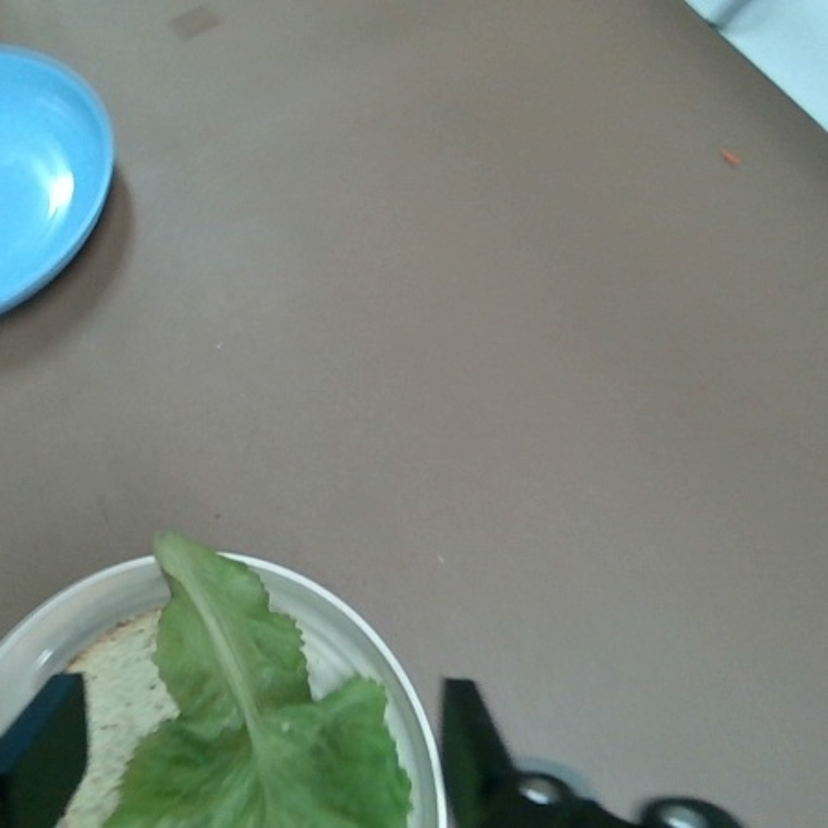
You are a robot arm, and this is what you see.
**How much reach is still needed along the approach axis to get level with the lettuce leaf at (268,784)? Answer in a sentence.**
The fingertips would draw level with the lettuce leaf at (268,784) after a forward move of 60mm.

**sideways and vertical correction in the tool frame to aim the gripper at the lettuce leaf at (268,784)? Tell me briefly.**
Shift 4mm left and 57mm down.

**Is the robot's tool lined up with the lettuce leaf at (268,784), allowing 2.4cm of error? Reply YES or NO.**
NO

